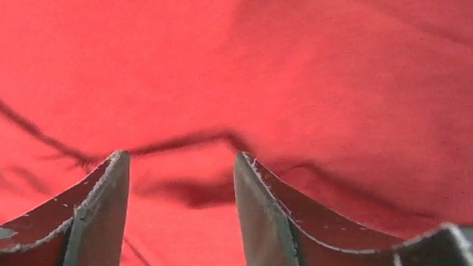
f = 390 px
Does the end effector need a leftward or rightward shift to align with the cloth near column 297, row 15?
I'd say right.
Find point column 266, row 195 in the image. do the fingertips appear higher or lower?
The fingertips are higher in the image.
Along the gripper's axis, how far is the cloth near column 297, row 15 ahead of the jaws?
That'd be 4 in.
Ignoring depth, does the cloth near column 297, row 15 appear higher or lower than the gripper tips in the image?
In the image, the cloth near column 297, row 15 appears higher than the gripper tips.
